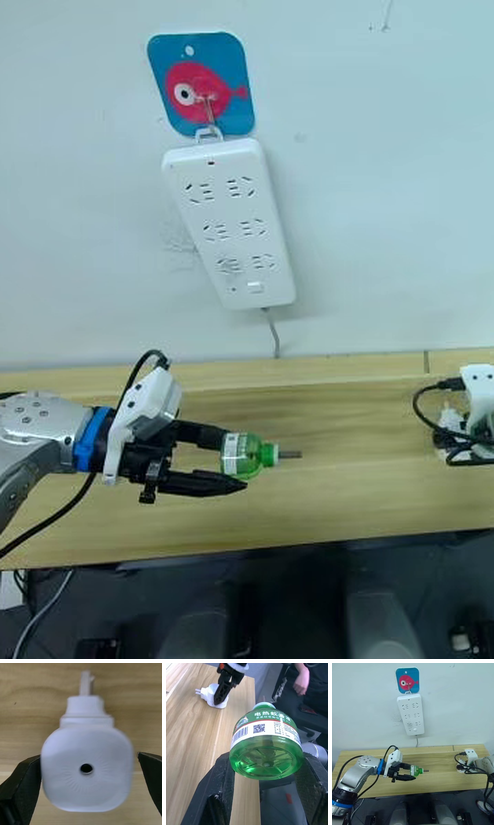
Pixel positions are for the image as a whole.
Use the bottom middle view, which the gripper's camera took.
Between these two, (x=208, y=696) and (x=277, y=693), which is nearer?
(x=208, y=696)

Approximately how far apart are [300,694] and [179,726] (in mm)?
762

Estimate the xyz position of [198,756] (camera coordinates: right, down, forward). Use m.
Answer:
(-0.095, 0.024, 0.266)

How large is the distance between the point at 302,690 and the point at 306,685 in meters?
0.032

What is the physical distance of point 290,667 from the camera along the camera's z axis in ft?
2.863

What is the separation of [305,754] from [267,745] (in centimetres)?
2.8

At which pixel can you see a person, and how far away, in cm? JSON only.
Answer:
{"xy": [320, 683], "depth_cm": 87.3}

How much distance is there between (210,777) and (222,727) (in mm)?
271

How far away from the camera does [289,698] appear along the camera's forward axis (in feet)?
2.904

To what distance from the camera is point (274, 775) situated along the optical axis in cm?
8.7

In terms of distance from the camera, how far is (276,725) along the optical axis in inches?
2.74

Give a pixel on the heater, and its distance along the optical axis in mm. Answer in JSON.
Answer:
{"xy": [214, 692], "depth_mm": 341}

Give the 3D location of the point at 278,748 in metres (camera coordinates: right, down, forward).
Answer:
(0.016, 0.002, 0.068)

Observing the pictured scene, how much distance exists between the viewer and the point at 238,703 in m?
0.408

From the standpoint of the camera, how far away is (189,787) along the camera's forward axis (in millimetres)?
227

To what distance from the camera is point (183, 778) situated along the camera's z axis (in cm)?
23.3

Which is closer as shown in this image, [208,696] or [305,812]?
[305,812]

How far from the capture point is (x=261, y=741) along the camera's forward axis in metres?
0.066

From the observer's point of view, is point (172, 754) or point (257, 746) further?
point (172, 754)
